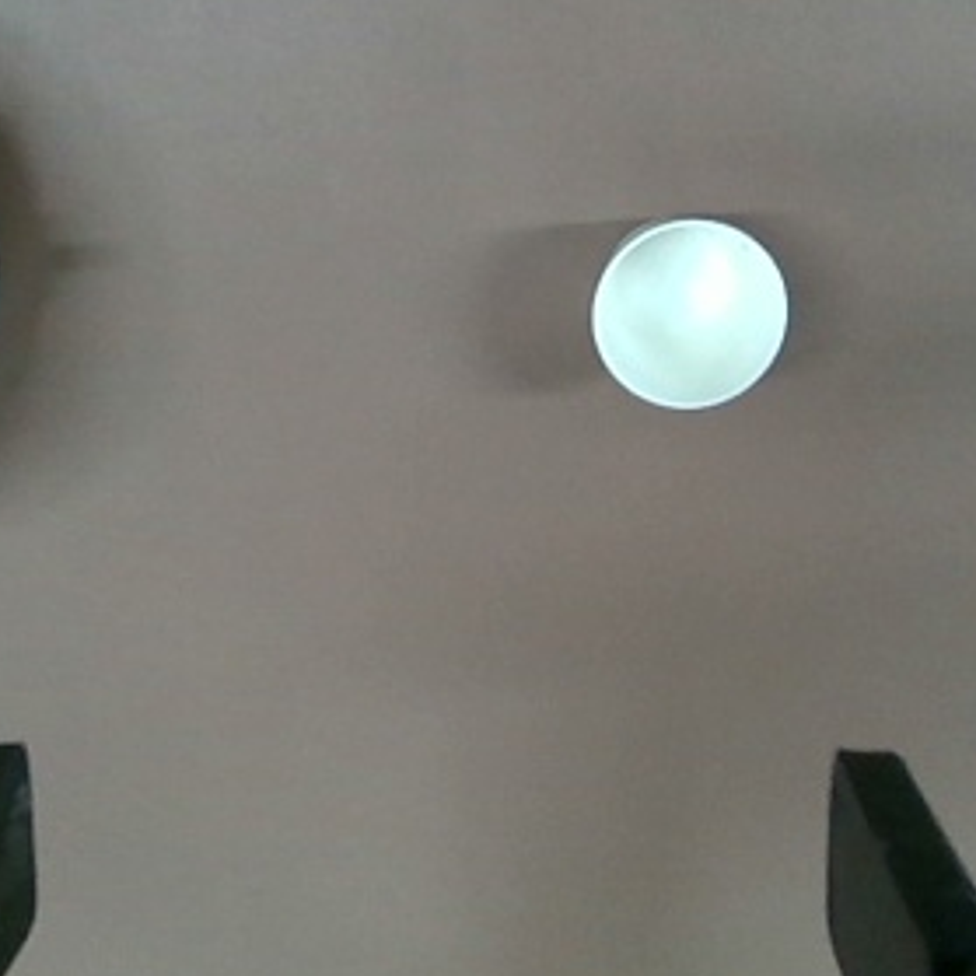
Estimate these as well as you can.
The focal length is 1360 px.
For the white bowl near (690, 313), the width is 77 mm.
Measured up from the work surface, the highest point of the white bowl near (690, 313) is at 78 mm.
